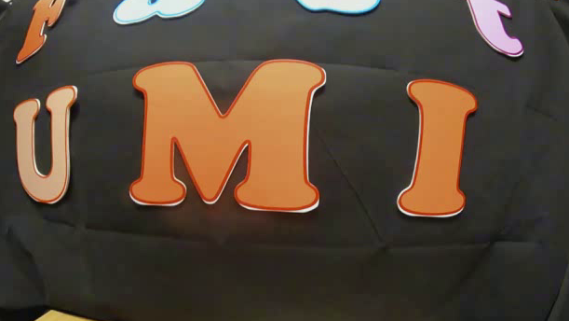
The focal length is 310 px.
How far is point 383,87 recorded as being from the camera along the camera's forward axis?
1.684 feet

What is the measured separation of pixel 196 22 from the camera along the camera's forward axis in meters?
0.526

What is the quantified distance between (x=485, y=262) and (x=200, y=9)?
877 mm

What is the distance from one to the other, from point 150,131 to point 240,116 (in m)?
0.170

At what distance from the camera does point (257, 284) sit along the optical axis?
1.807ft

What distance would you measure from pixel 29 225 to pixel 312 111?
2.470 ft

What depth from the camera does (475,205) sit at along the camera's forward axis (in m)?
0.530

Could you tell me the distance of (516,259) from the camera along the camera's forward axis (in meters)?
0.540

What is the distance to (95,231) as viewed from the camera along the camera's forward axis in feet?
1.780

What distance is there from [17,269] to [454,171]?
1157mm

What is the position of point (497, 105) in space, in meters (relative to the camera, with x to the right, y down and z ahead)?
(0.457, -0.164, 0.523)

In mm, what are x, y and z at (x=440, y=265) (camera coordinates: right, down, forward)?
(342, 236, 552)

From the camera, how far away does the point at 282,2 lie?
0.528 meters

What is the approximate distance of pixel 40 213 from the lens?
1.812ft

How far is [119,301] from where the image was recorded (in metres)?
0.568

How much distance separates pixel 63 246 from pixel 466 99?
0.968 meters

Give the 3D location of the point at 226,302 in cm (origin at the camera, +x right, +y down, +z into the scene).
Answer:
(-12.2, 33.6, 56.4)

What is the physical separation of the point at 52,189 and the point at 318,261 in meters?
0.618
